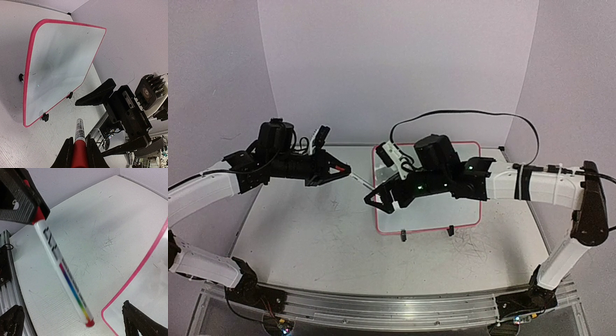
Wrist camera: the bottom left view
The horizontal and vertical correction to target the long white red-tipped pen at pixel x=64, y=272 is 0.01 metres left and 0.03 metres up.
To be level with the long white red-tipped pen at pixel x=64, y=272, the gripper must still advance 0.01 metres.
